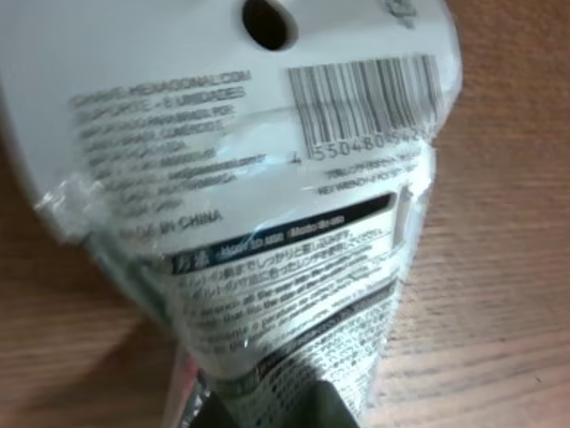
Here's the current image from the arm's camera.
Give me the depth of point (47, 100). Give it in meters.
About 0.074 m
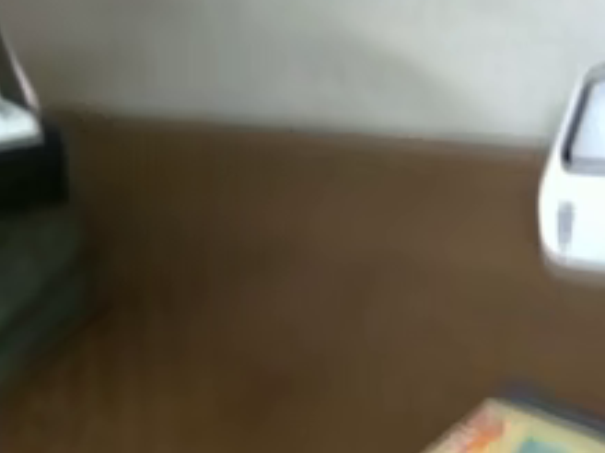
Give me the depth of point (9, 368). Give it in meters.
About 0.696 m
